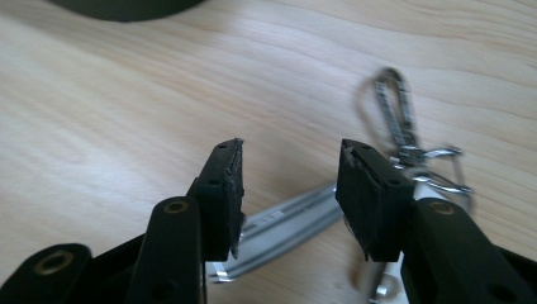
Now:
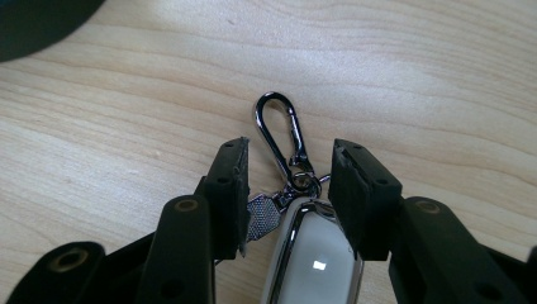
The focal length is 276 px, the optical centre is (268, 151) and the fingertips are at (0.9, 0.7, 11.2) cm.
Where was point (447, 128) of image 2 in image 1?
out of view
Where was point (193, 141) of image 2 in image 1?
[306, 108]
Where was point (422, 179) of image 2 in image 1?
[519, 166]
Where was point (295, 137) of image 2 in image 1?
[403, 115]
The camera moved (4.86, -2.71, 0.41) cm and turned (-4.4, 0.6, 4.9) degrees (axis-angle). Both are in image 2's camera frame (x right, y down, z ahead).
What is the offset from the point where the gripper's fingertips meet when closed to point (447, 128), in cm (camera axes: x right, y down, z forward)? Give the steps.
Match in image 1: out of view, so can't triangulate
Depth by eye ≈ 13.0 cm
Right of the camera = (x - centre x) * depth / focal length = (447 - 268) * 13.0 / 276 = 8.4 cm
Down from the camera = (y - centre y) * depth / focal length = (128 - 151) * 13.0 / 276 = -1.1 cm
From the fingertips = (right, down, depth) - fingertips = (8.4, -1.1, 13.0) - (0.9, 0.7, 11.2) = (7.5, -1.8, 1.8) cm
Is that point where the fingertips would close? no
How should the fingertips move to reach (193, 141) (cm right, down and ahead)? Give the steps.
Match in image 1: (306, 108)
Lens distortion: small
With the camera's turn undone = (306, 108) rotated by (4.4, -0.6, -4.9) degrees = (299, 83)
Shift in x = 299 - 193 = 106 px
Pixels from centre = 299 - 268 = 31 px
Depth = (focal length * move right - pixels from centre * move ahead) / shift = (276 * 4.86 - 31 * 0.41) / 106 = (1341.36 - 12.71) / 106 = 1328.65 / 106 = 12.5 cm
Right of the camera = (x - centre x) * depth / focal length = (193 - 268) * 12.5 / 276 = -3.4 cm
Down from the camera = (y - centre y) * depth / focal length = (141 - 151) * 12.5 / 276 = -0.5 cm
From the fingertips = (right, down, depth) - fingertips = (-3.4, -0.5, 12.5) - (0.9, 0.7, 11.2) = (-4.3, -1.2, 1.3) cm
Is that point where the fingertips would close? no
